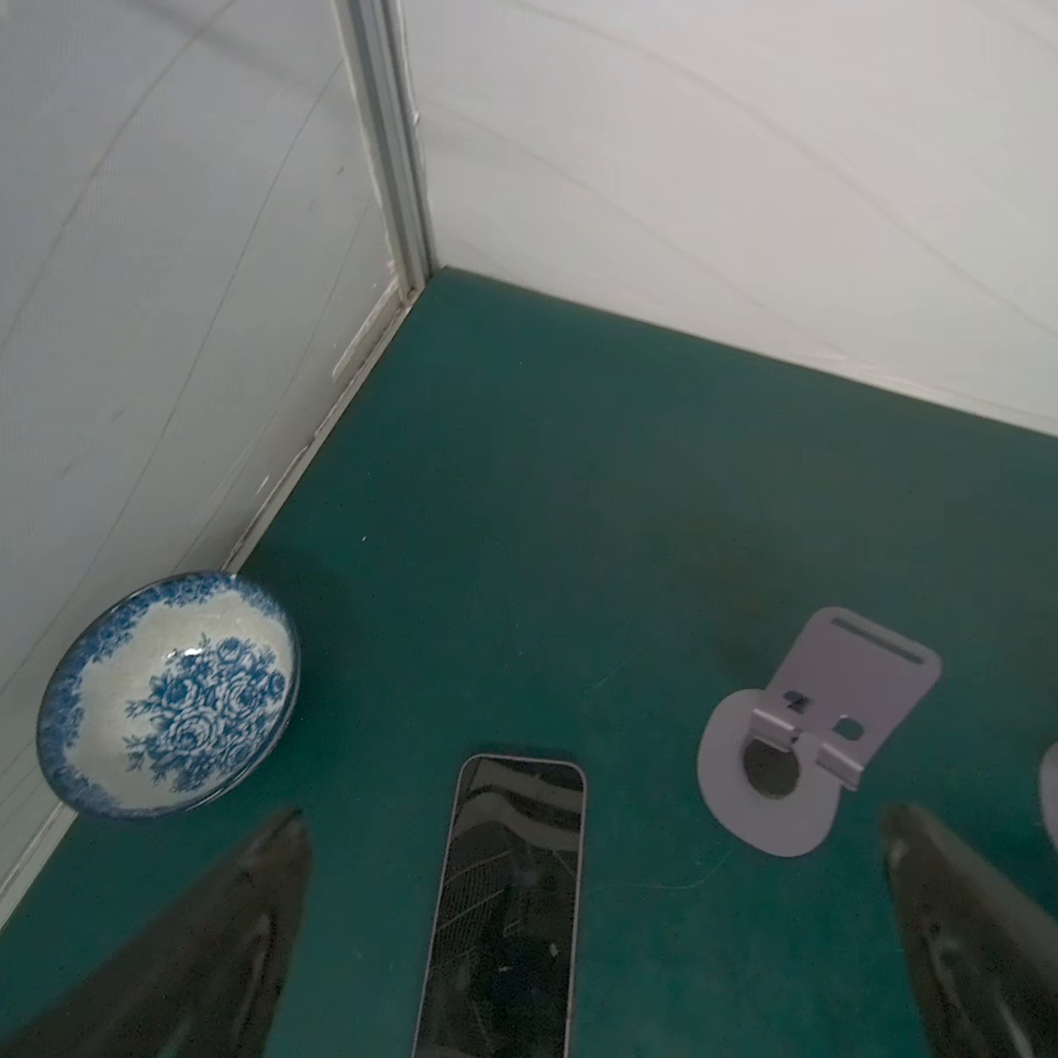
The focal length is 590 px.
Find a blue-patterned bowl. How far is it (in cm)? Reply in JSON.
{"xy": [172, 696], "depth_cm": 33.9}
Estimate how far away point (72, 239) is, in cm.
28.2
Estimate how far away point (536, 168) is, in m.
0.460
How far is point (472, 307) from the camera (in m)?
0.528
